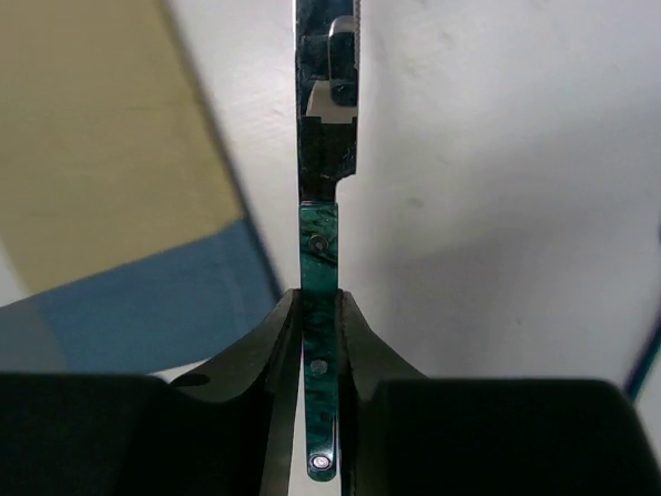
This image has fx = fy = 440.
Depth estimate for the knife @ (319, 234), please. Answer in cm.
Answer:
13.1
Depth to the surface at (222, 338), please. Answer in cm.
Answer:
24.1
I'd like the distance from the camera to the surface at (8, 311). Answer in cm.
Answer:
26.9
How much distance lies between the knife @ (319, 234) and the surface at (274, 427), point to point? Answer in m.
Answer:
0.066
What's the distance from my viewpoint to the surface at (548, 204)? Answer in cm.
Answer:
18.8
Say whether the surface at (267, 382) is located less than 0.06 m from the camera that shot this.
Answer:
no
